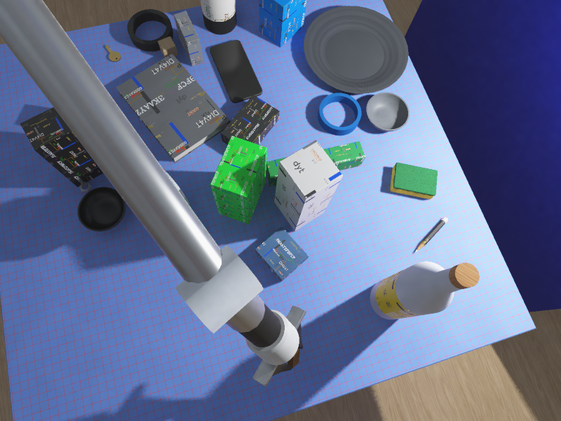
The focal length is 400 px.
Question: How far from the camera would you say the phone located at (235, 71) is? A rough figure will do.
Answer: 90 centimeters

Question: Compute the depth of point (418, 267) in camera coordinates. A rough figure will do.
Answer: 59 centimeters

Question: is point (371, 72) more distant from the lens than point (301, 372)
Reply YES or NO.
Answer: YES

Question: Depth of point (299, 110) from the viewer? A rough figure will do.
Answer: 89 centimeters

Question: Okay, point (398, 23) versus the sponge located at (414, 180): which one's closer to the camera?
Answer: The sponge located at (414, 180)

